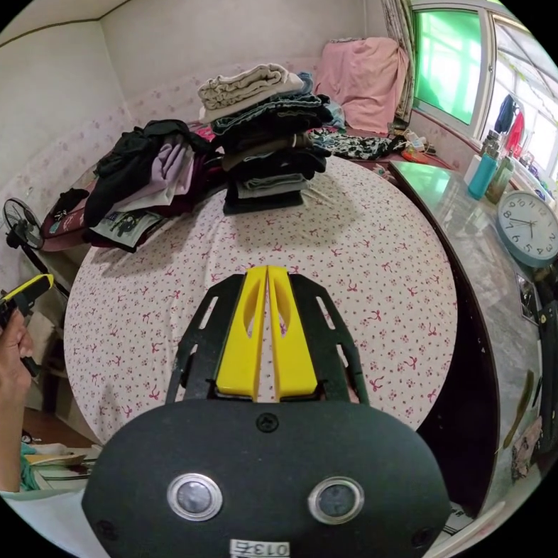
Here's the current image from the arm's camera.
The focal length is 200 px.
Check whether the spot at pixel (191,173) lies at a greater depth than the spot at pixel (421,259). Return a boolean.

true

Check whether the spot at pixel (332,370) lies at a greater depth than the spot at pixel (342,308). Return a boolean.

false

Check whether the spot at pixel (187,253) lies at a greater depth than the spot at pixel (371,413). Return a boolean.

true

